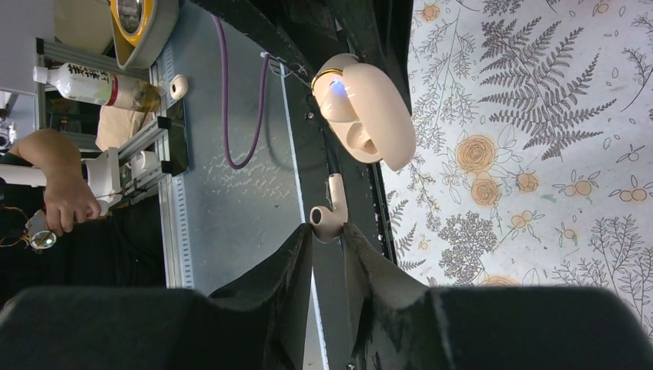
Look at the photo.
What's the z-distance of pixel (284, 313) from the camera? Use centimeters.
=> 6.9 centimeters
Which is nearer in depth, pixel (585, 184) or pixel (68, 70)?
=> pixel (585, 184)
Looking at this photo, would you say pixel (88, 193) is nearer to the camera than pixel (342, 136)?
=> no
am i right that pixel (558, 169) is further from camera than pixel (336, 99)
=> yes
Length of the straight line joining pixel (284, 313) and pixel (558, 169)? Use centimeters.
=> 32.6 centimeters
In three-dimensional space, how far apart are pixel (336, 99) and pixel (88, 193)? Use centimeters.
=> 90.9 centimeters
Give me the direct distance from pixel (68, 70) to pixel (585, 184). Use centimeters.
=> 88.5 centimeters
